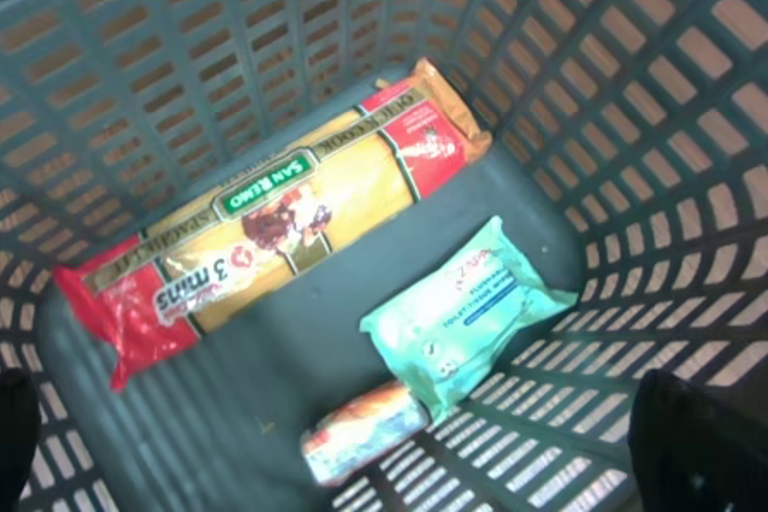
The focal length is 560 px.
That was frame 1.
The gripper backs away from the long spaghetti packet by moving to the right.
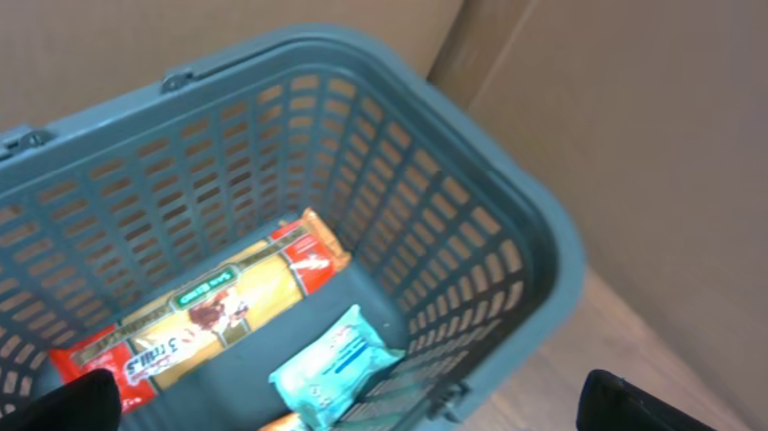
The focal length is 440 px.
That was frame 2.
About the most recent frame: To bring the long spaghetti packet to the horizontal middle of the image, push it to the right.
